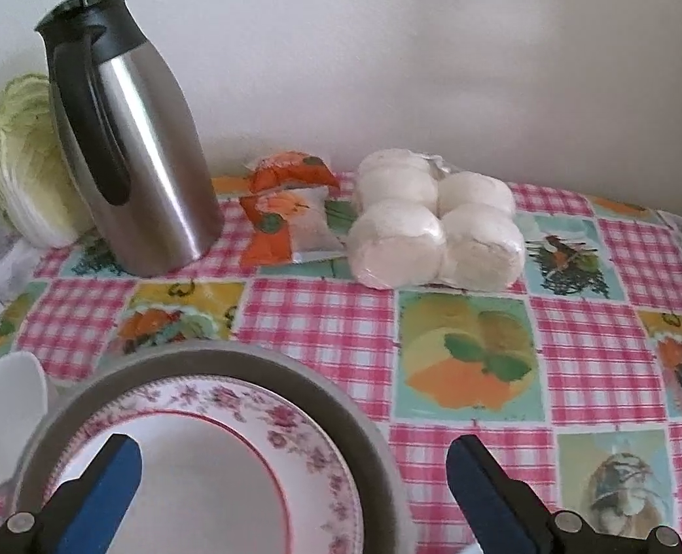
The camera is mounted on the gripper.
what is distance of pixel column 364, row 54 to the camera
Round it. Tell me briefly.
Around 16 inches.
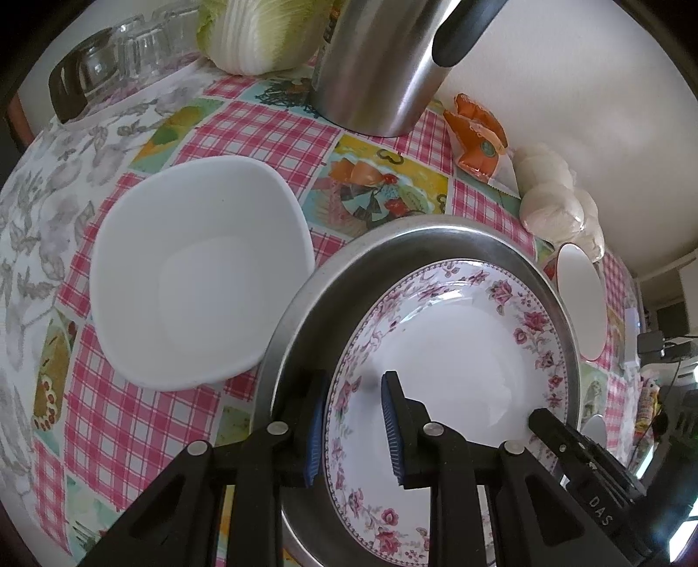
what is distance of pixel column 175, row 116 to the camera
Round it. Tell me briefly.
Around 7 inches.
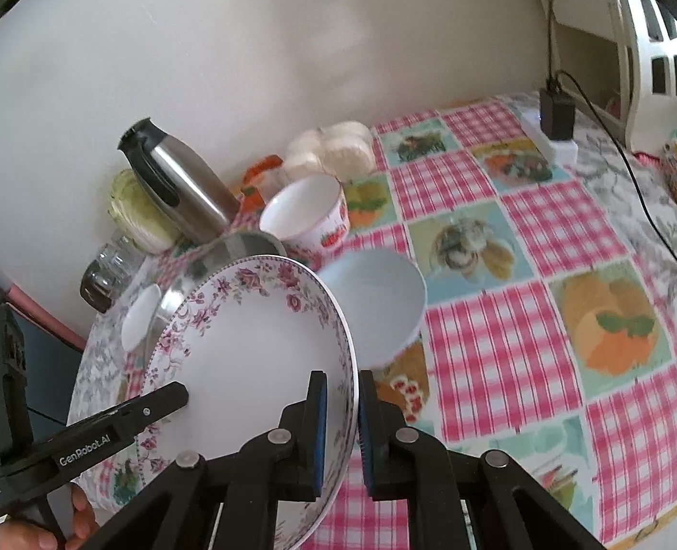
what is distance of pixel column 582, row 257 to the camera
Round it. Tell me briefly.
Around 9 inches.
